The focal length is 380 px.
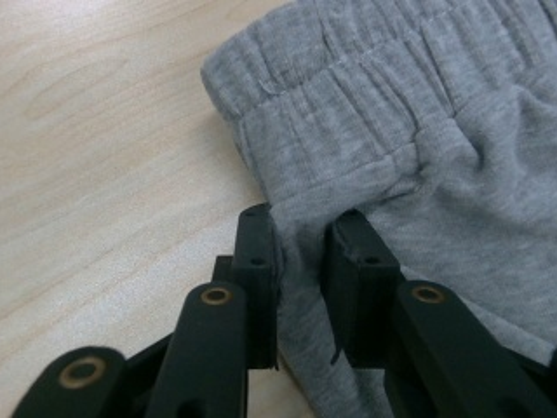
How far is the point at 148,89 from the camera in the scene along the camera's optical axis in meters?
0.126

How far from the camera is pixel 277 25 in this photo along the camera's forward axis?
85 millimetres

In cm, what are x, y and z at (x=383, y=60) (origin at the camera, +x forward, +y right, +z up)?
(8.6, 2.4, 3.4)

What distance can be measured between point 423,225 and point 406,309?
0.032 metres

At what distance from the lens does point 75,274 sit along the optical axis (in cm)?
10.9

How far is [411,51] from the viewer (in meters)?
0.088

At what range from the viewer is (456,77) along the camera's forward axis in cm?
8.7

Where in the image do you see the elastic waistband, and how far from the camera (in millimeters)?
[352, 114], 83 millimeters

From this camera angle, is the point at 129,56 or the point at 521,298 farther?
the point at 129,56

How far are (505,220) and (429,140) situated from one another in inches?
0.99

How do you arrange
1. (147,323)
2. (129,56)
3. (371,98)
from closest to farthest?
(371,98) → (147,323) → (129,56)

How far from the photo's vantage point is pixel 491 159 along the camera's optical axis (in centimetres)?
8.4

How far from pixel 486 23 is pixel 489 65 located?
0.037 ft

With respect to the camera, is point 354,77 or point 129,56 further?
point 129,56

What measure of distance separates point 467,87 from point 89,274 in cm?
11.2

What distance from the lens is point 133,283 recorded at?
110 millimetres

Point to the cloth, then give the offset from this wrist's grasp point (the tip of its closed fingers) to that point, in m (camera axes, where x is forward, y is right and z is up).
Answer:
[493,175], offset (-0.030, 0.041, 0.015)

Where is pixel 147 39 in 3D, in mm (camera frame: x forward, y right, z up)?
(131, -46, 60)

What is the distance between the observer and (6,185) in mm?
114
